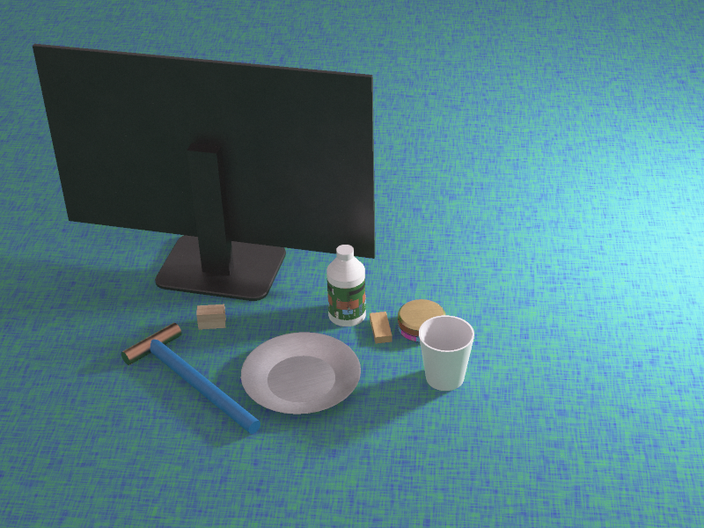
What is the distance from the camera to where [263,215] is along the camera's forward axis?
214.2 centimetres

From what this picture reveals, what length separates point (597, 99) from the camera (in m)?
2.727

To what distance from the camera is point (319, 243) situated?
2.151 m

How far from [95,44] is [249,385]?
1379 millimetres

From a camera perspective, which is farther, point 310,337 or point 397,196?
point 397,196

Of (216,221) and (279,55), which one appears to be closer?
(216,221)

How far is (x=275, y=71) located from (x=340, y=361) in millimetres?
501

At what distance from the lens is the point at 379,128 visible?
2.643 metres

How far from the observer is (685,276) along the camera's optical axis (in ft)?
7.201

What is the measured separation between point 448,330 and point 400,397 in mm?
138

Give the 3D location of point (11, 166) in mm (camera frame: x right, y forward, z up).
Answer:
(-738, 2554, 211)

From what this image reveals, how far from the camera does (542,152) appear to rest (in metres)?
2.548

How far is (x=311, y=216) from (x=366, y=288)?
0.178 metres

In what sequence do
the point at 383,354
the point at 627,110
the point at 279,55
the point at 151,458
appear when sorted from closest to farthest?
1. the point at 151,458
2. the point at 383,354
3. the point at 627,110
4. the point at 279,55

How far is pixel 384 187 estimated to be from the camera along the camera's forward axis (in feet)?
8.061

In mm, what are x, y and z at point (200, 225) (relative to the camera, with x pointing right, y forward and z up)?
(-278, 2157, 70)

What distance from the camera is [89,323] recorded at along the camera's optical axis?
212.8 cm

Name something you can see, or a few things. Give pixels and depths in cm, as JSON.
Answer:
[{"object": "block", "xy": [211, 317], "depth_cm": 209.1}, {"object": "bottle", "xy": [346, 288], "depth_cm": 205.1}]
